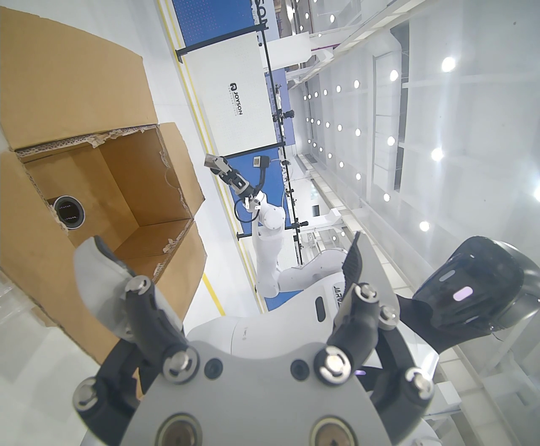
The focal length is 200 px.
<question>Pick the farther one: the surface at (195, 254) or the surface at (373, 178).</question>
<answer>The surface at (373, 178).</answer>
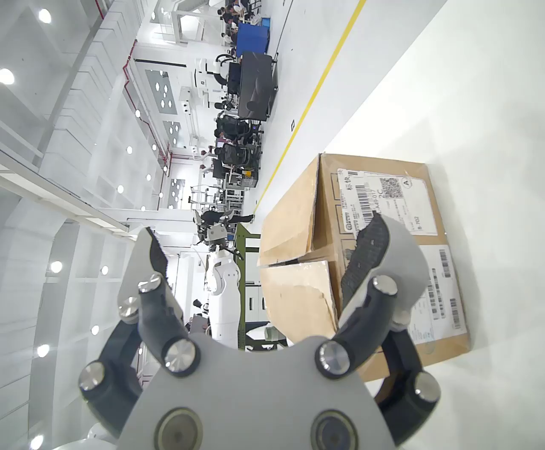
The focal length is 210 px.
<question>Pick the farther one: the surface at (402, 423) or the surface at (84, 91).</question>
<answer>The surface at (84, 91).</answer>
